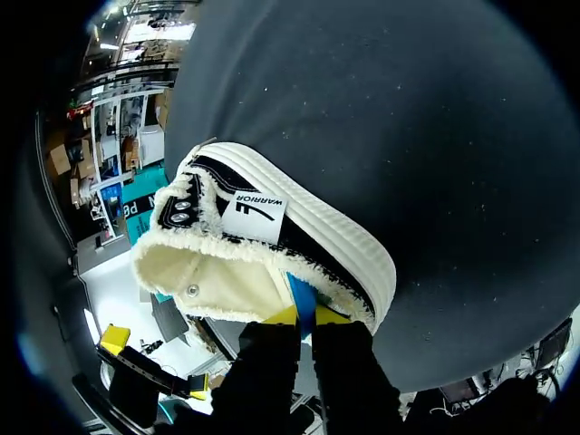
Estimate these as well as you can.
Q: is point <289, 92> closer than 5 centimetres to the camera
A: No
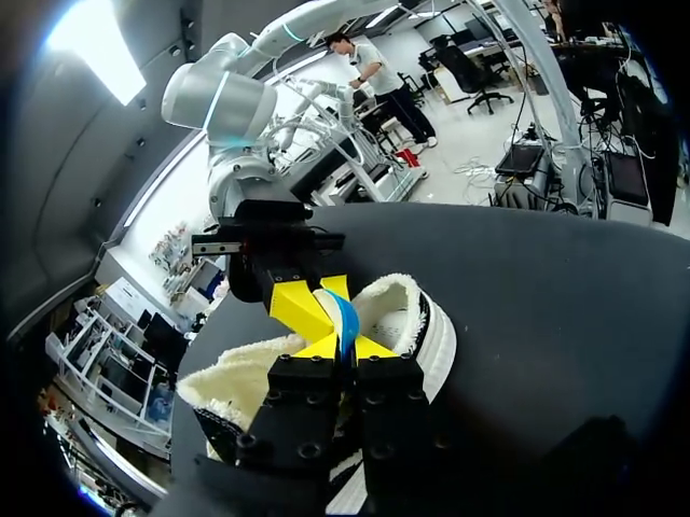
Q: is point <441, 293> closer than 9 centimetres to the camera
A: No
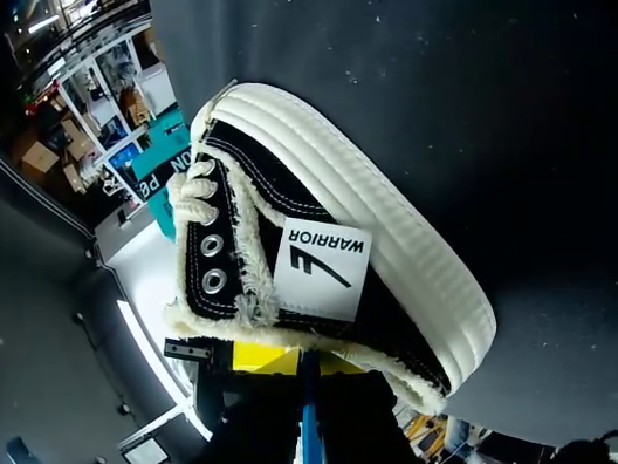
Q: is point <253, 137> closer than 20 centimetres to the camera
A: Yes
